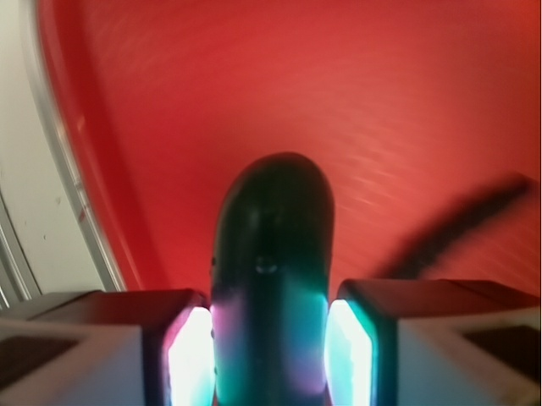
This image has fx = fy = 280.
* **depth at the spot at pixel x=156, y=29:** 5.6 inches
* **the spot at pixel x=203, y=261 z-depth:** 6.8 inches
* **the spot at pixel x=202, y=128 distance from lens:** 6.1 inches
* **measured distance the spot at pixel x=203, y=261 to the spot at pixel x=202, y=128:** 3.2 inches
* **the spot at pixel x=373, y=192 camera depth:** 6.2 inches
* **the spot at pixel x=91, y=64 depth value:** 5.9 inches
* **estimated depth of the spot at pixel x=91, y=101:** 6.1 inches
